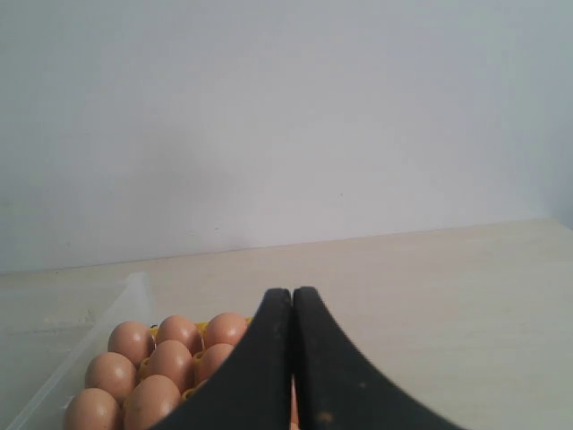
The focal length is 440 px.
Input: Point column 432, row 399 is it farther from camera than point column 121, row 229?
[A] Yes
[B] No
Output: [B]
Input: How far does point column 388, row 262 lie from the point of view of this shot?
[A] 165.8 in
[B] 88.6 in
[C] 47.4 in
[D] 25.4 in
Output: [D]
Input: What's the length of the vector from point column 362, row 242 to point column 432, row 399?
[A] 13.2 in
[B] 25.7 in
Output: [A]
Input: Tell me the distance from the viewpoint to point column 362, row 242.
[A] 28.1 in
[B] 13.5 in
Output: [A]
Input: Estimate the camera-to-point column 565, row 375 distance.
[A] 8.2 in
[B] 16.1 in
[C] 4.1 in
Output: [B]
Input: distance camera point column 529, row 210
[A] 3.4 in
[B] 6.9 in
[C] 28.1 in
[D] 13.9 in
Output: [C]
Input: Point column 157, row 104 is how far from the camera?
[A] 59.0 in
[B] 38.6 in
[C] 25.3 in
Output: [C]
